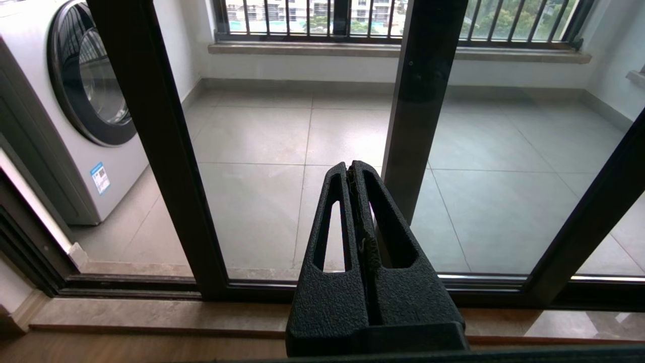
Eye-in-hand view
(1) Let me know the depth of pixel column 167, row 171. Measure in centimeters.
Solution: 66.5 centimeters
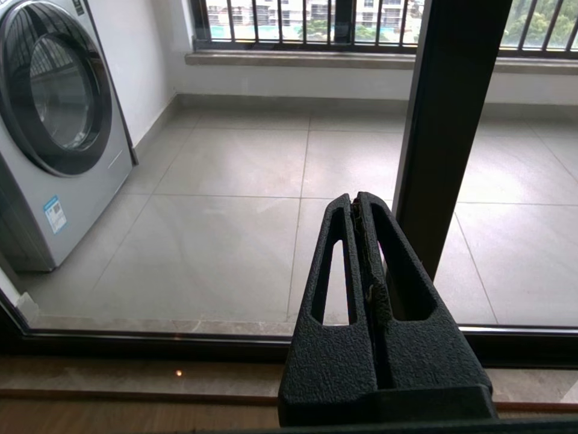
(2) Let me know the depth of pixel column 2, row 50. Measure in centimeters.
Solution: 96.1 centimeters
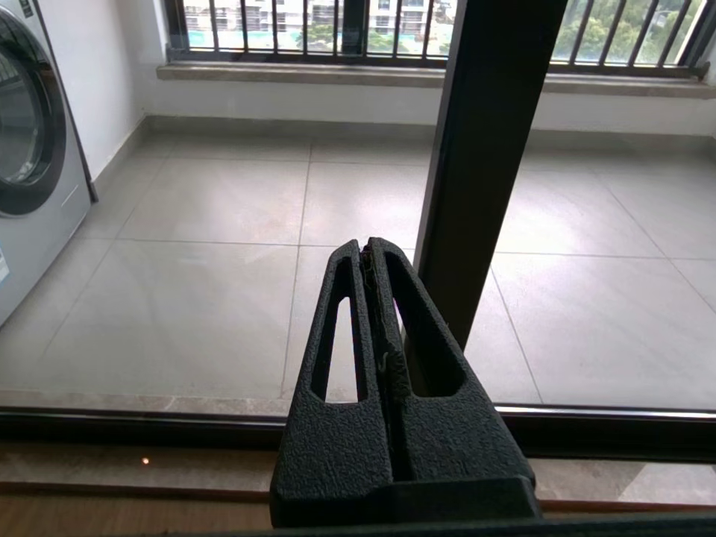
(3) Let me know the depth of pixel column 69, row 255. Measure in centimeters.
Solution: 135.8 centimeters
